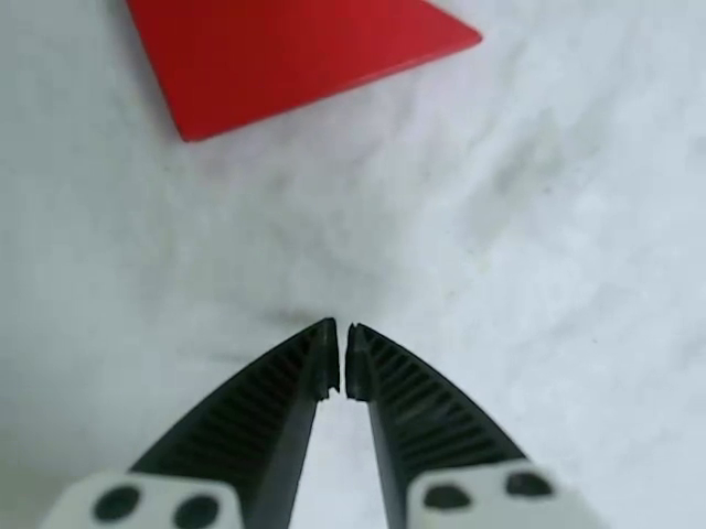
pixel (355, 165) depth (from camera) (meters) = 0.117
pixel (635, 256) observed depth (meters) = 0.126
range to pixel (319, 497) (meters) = 0.138
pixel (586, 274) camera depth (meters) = 0.127
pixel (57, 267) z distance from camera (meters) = 0.119
